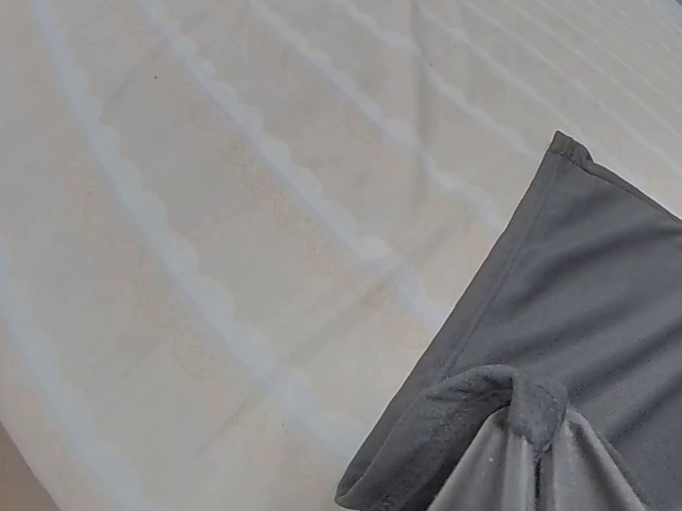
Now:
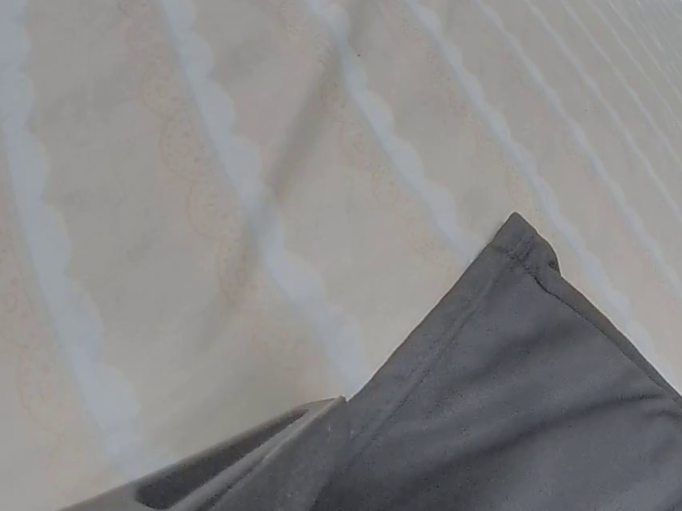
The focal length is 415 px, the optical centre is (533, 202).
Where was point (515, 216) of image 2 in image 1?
[558, 132]
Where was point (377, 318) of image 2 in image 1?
[499, 196]
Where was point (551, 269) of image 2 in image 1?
[589, 160]
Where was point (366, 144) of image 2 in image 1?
[457, 111]
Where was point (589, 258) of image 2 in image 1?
[610, 158]
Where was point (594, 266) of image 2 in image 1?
[616, 162]
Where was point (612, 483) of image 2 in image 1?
[668, 281]
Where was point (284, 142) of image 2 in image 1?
[414, 116]
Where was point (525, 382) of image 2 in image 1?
[593, 221]
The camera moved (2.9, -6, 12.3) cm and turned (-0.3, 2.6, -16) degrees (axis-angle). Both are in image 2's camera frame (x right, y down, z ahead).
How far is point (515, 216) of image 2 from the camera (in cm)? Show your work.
Match in image 1: (558, 132)
Lens distortion: small
With the camera's turn undone = (558, 132) rotated by (0.3, -2.6, 16) degrees = (558, 137)
Shift in y = 137 − 216 = -79 px
Pixels from centre = 137 − 202 = -65 px
Depth = (focal length × move down − pixels from centre × move ahead) ÷ shift = (415 × (-6) − (-65) × 12.3) ÷ (-79) = (-2490 − (-799.5)) ÷ (-79) = -1690.5 ÷ (-79) = 21.4 cm
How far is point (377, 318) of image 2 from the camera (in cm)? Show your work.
Match in image 1: (499, 196)
Lens distortion: too large to triangulate
Depth ≈ 15.6 cm
